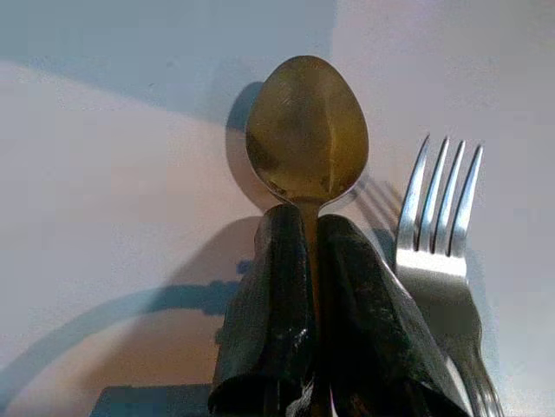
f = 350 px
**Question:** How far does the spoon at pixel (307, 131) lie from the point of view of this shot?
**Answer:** about 11.3 cm

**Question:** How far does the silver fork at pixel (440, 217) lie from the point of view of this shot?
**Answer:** about 11.5 cm

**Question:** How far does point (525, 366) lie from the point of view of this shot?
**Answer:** about 11.0 cm

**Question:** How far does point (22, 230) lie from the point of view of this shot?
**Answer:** about 9.8 cm

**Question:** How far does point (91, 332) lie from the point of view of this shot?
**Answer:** about 9.1 cm

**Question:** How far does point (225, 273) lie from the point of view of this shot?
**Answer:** about 10.5 cm

